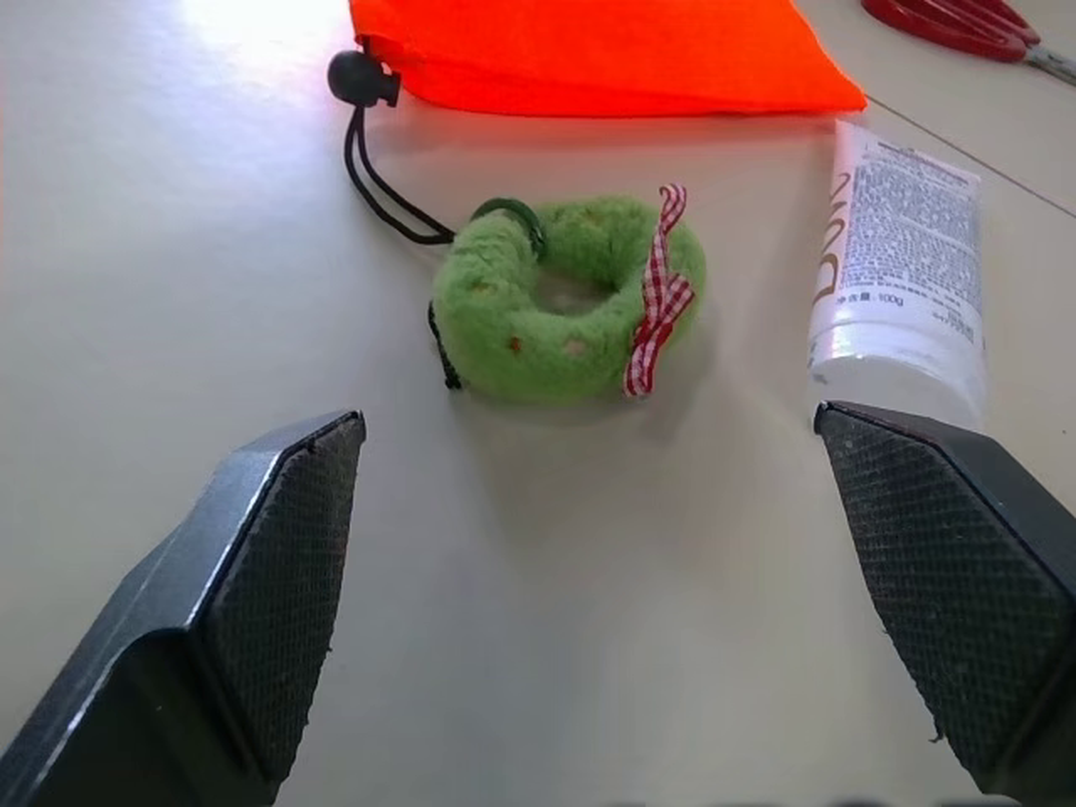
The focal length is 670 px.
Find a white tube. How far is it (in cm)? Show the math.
Position in the image: (891, 266)
Edges: (819, 264), (980, 286)
Size in the image = sqrt((980 - 819)^2 + (286 - 264)^2) = 162 px
Physical size: about 4.2 cm
Depth = focal length * physical size / size in the image = 670 * 4.2 / 162 = 17.4 cm
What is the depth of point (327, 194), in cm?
18.9
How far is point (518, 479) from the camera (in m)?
0.14
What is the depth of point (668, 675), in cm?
12.2
